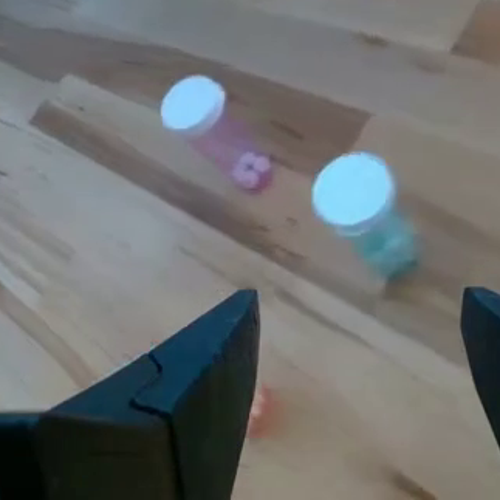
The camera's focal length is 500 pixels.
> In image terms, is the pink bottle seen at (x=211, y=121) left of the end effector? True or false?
True.
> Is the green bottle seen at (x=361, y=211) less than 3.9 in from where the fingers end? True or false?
True.
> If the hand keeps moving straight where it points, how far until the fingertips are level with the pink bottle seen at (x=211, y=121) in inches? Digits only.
4.3
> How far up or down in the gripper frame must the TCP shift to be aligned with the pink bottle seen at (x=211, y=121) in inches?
up 0.9
